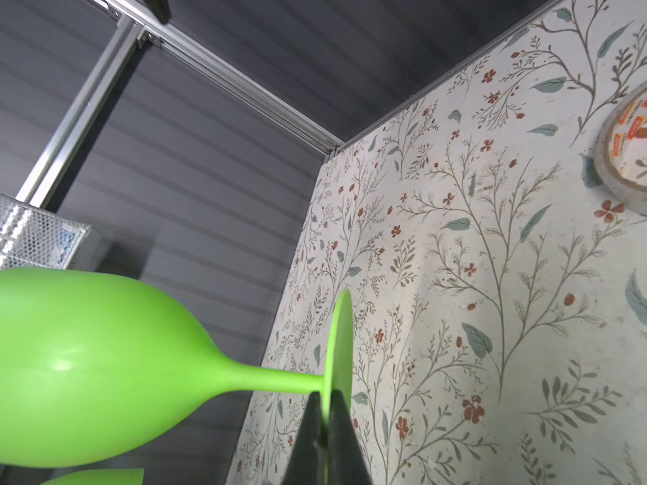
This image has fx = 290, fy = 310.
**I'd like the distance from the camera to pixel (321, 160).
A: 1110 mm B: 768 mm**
B: 768 mm

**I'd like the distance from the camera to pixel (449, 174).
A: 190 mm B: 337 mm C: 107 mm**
B: 337 mm

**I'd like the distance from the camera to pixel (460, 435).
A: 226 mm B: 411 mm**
A: 226 mm

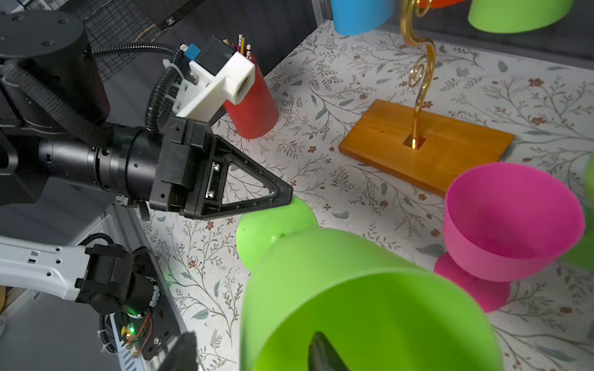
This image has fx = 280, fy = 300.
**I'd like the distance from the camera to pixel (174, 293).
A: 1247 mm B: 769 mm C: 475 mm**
C: 475 mm

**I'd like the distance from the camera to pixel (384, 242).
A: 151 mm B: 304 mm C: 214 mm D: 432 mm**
D: 432 mm

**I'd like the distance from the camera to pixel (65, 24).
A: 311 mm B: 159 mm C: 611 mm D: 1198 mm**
B: 159 mm

